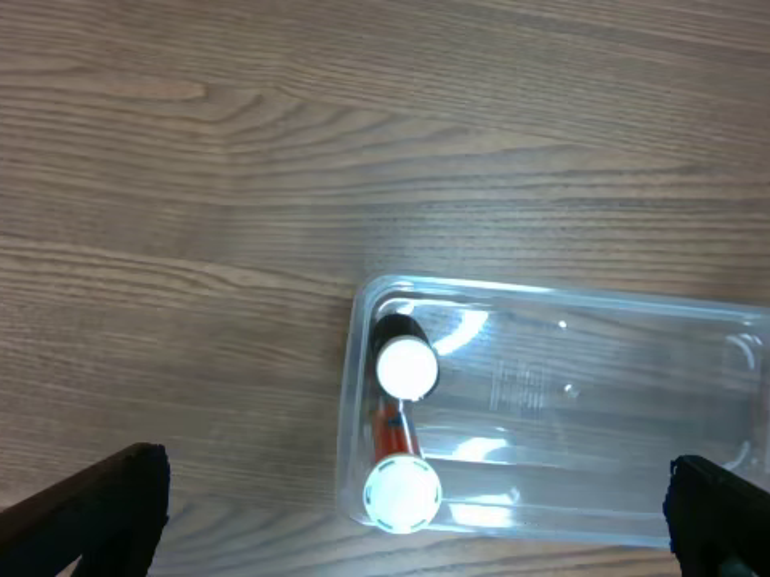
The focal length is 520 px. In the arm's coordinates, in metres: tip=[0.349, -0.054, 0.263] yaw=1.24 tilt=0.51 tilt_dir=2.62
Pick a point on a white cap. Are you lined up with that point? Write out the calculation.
White cap: pixel (401, 488)
Spot straight below the gripper: (378, 375)
Error right in the picture ≈ 0.006 m
Error up in the picture ≈ -0.031 m
Picture right, in the arm's axes = (cos(yaw), sin(yaw)) = (cos(1.24), sin(1.24)) = (0.325, 0.946)
Picture up, in the arm's axes = (-sin(yaw), cos(yaw)) = (-0.946, 0.325)
Move = error right · picture right + error up · picture up = 0.006 · (0.325, 0.946) + (-0.031) · (-0.946, 0.325) = (0.031, -0.004) m
Goal = tip + move = (0.349, -0.054) + (0.031, -0.004) = (0.380, -0.058) m
Length of the move = √(0.031² + (-0.004)²) = 0.031 m
Lined up (within 0.02 m)? 0.031 ≥ 0.02, so no
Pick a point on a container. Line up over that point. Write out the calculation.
Container: pixel (600, 383)
Spot straight below the gripper: (378, 375)
Error right in the picture ≈ 0.167 m
Error up in the picture ≈ -0.020 m
Picture right, in the arm's axes = (cos(yaw), sin(yaw)) = (cos(1.24), sin(1.24)) = (0.325, 0.946)
Picture up, in the arm's axes = (-sin(yaw), cos(yaw)) = (-0.946, 0.325)
Move = error right · picture right + error up · picture up = 0.167 · (0.325, 0.946) + (-0.020) · (-0.946, 0.325) = (0.073, 0.151) m
Goal = tip + move = (0.349, -0.054) + (0.073, 0.151) = (0.422, 0.097) m
Length of the move = √(0.073² + 0.151²) = 0.168 m
Lined up before the move (within 0.02 m)? 0.168 ≥ 0.02, so no
